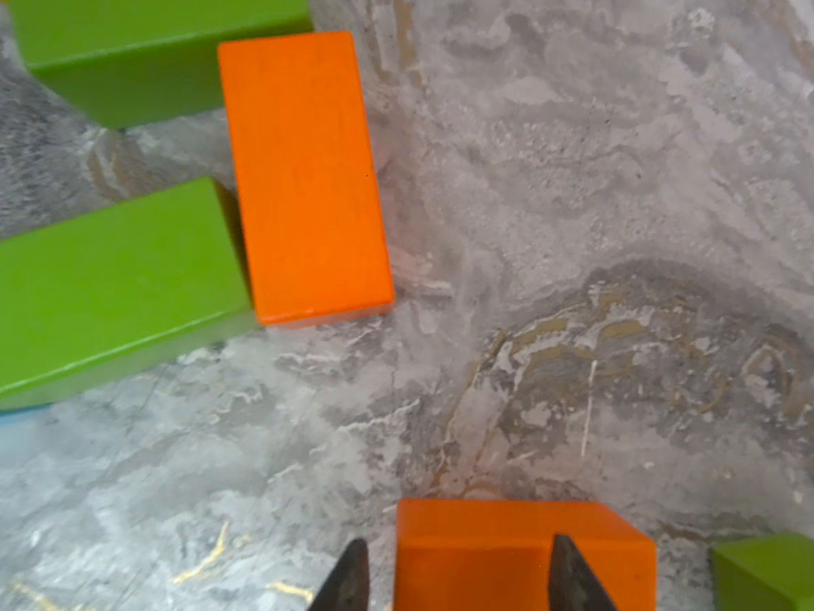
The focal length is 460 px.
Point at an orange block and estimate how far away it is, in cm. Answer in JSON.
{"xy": [308, 193], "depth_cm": 10.2}
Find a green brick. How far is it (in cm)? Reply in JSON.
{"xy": [805, 607], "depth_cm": 10.8}
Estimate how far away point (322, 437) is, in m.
0.13
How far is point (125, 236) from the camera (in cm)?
9.7
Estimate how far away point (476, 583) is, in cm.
10.4
